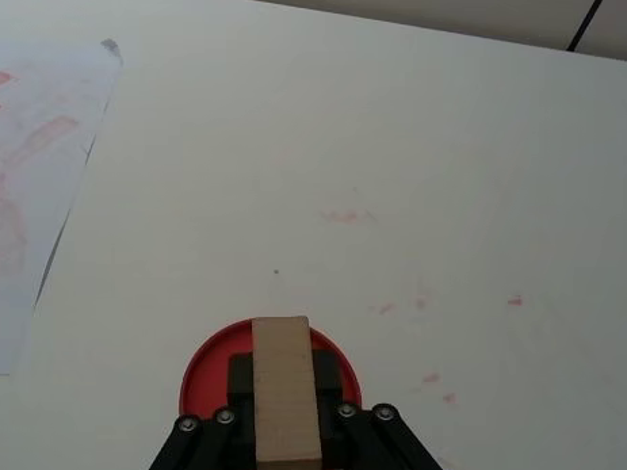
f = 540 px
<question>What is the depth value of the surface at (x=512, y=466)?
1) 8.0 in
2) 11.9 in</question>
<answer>1</answer>
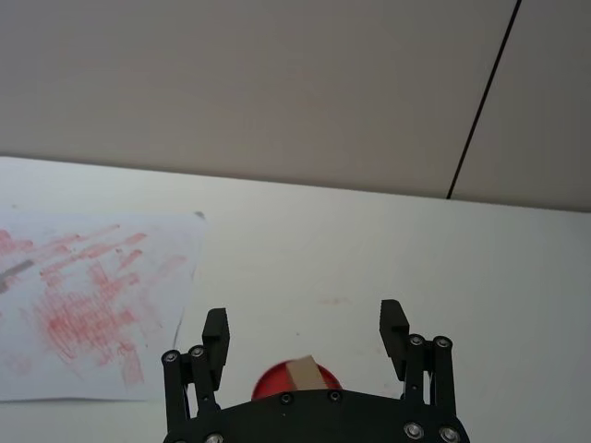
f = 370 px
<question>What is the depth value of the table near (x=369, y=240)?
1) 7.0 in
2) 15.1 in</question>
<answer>2</answer>
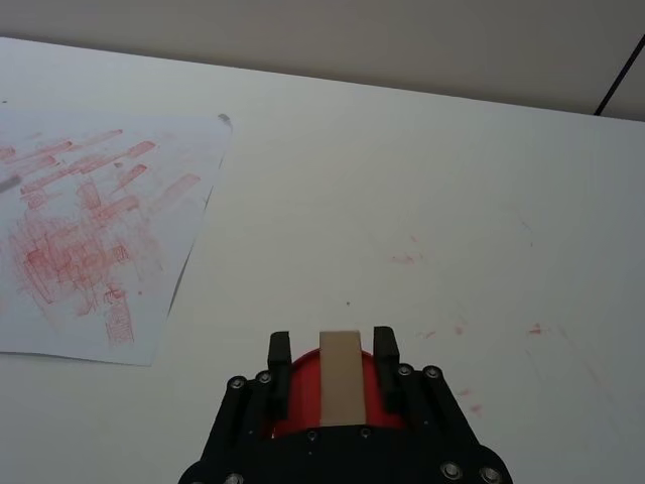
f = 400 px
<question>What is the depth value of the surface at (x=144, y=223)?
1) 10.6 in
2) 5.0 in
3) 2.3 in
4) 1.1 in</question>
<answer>1</answer>
